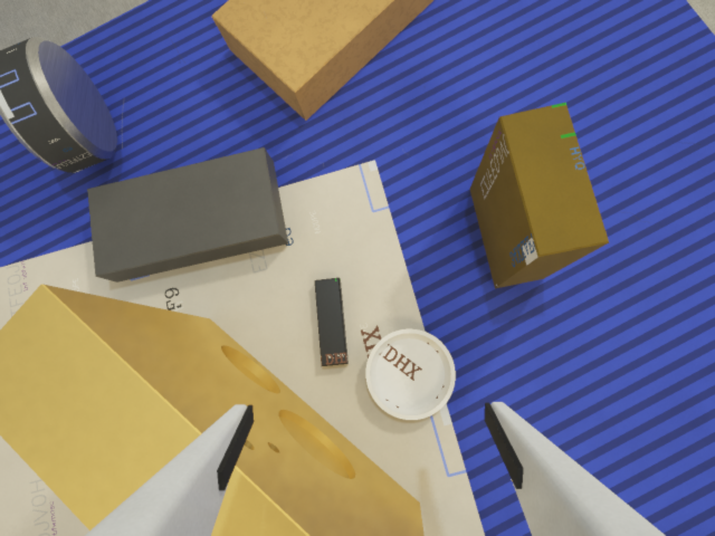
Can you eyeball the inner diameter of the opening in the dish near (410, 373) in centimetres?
5.1
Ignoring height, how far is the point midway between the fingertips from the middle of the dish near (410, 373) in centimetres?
1.6
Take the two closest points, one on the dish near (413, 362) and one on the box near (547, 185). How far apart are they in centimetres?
5.2
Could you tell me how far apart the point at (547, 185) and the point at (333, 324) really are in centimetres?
15.9
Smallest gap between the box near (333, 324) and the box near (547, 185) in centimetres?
10.1
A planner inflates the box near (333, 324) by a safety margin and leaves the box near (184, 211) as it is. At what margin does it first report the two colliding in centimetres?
3.4
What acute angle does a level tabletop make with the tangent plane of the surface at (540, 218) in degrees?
0
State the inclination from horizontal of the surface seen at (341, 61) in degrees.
90
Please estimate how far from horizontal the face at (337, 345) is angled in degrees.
1
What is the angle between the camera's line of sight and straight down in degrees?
12
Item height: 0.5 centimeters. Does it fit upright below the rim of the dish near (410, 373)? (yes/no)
yes
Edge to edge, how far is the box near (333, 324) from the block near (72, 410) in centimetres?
2.6
